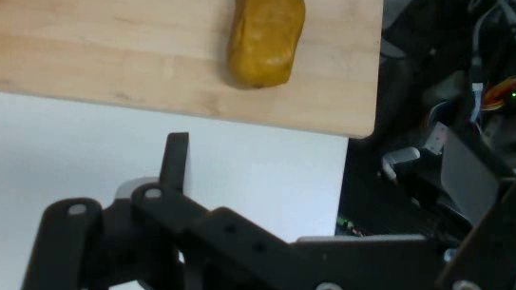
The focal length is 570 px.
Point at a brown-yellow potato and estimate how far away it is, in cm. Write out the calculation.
Location: (271, 8)
Endpoints: (233, 25), (300, 36)
Size in the image = √((300 - 233)² + (36 - 25)²) = 68 px
Physical size ≈ 5.1 cm
Depth = focal length × physical size / size in the image = 570 × 5.1 / 68 = 42.8 cm
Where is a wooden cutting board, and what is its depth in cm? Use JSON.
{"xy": [114, 14], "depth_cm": 47.4}
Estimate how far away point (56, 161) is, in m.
0.455
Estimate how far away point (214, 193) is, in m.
0.458
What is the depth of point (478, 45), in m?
0.817
